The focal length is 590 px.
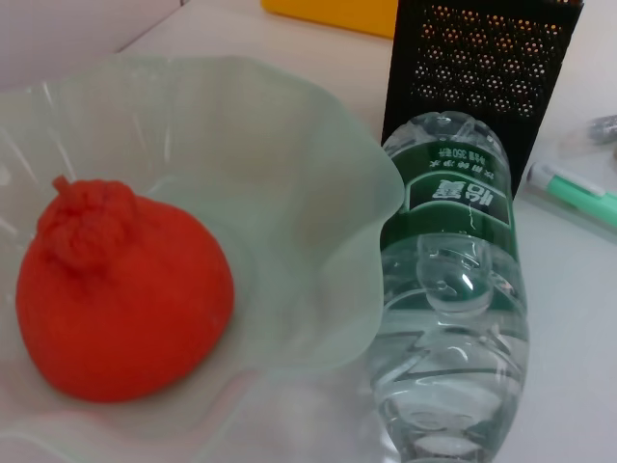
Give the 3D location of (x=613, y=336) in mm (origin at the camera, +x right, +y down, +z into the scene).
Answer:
(133, 44, 254)

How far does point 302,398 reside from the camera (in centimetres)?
23.5

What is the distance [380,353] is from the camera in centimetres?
20.7

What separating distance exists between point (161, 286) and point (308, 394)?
0.243ft

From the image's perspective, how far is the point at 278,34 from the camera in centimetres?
43.0

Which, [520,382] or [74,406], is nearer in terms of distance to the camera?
[520,382]

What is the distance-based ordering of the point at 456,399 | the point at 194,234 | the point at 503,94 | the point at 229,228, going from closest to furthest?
1. the point at 456,399
2. the point at 194,234
3. the point at 503,94
4. the point at 229,228

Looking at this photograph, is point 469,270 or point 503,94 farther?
point 503,94

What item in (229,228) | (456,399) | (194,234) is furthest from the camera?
(229,228)

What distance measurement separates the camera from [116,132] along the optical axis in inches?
12.17

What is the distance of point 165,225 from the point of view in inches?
8.68

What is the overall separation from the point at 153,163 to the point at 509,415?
0.709ft

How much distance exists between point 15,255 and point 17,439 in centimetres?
9.6

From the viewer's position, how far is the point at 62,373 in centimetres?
21.8

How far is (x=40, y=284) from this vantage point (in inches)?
8.32

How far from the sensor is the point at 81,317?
20.8 cm

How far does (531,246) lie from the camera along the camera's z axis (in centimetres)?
28.8

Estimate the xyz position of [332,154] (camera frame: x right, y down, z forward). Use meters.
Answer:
(0.014, -0.037, 0.271)

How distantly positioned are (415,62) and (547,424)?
0.159 metres

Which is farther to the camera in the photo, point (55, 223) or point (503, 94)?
point (503, 94)

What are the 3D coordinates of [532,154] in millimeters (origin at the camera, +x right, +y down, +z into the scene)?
(130, -45, 334)

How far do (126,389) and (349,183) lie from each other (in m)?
0.125

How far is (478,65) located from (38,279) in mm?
197
